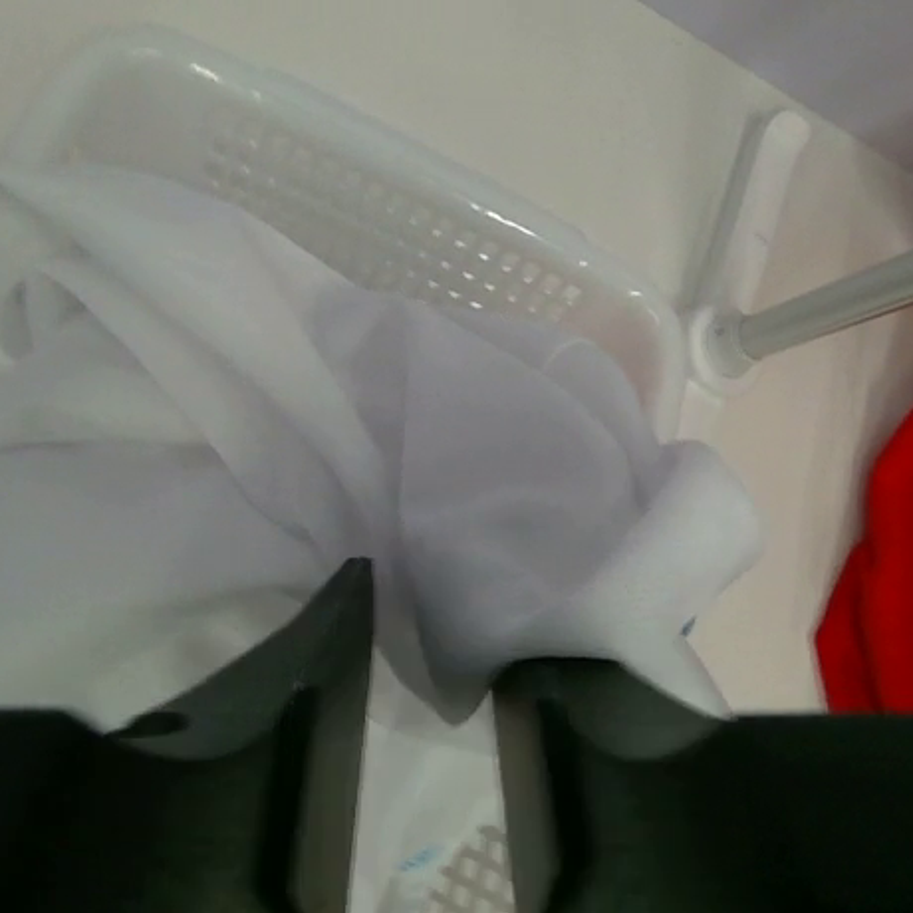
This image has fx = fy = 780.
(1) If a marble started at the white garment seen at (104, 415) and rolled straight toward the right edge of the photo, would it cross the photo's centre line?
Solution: yes
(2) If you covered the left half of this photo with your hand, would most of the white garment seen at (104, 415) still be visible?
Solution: no
